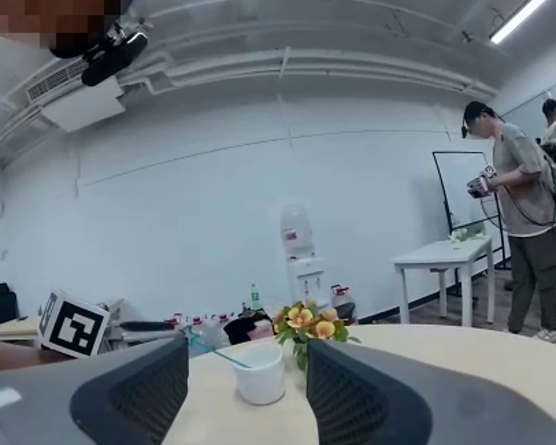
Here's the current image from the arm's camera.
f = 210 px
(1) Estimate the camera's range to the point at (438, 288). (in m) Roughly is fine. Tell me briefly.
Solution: About 2.3 m from the camera.
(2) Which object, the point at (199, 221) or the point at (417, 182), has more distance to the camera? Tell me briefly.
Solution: Looks like the point at (417, 182).
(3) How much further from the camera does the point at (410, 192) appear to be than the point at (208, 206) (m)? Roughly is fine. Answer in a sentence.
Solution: Depth difference is 0.4 m.
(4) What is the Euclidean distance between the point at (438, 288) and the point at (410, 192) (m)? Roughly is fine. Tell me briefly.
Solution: ~1.3 m
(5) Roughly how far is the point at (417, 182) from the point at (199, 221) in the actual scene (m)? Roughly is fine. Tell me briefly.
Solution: Roughly 2.6 m in a straight line.
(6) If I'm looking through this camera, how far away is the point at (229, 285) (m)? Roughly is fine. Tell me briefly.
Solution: Around 1.9 m.
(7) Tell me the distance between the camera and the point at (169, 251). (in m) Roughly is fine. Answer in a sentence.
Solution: It's roughly 1.9 m from the lens.
